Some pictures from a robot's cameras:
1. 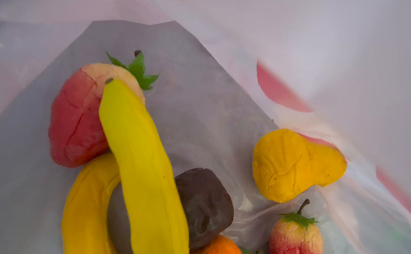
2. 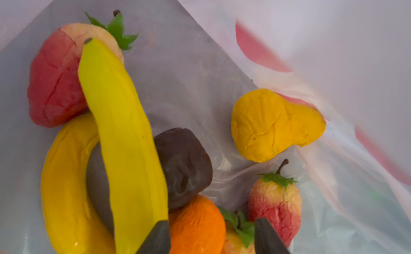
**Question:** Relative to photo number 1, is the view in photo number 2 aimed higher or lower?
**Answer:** lower

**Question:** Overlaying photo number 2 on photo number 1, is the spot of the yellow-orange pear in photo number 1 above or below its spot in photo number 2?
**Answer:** below

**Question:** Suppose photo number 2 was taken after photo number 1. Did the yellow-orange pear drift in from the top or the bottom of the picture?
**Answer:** the bottom

